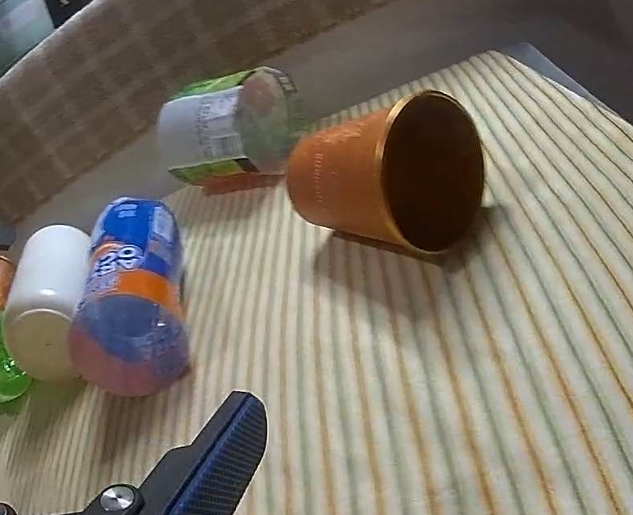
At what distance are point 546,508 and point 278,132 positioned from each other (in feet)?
0.99

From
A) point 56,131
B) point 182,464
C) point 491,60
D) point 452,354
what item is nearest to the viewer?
point 182,464

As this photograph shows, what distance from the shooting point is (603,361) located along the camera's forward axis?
0.15m

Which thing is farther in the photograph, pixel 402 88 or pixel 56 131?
pixel 56 131

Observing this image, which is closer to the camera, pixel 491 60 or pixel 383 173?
pixel 383 173

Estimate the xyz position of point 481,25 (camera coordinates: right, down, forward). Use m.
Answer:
(0.139, -0.212, 0.397)

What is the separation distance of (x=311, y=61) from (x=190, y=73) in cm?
10.9

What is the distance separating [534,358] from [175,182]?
0.39 metres

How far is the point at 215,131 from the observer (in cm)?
33.7

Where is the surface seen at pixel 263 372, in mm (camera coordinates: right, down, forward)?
(-26, 53, 229)

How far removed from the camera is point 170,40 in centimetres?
39.3

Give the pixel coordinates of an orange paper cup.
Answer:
(392, 185)

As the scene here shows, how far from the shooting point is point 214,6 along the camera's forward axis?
0.38 metres

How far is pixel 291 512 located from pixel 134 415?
124mm

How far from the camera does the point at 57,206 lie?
0.48 metres

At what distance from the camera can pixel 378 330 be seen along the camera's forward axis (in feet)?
0.70

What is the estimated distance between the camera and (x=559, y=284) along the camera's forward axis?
182mm

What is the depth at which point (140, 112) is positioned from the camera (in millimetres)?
430
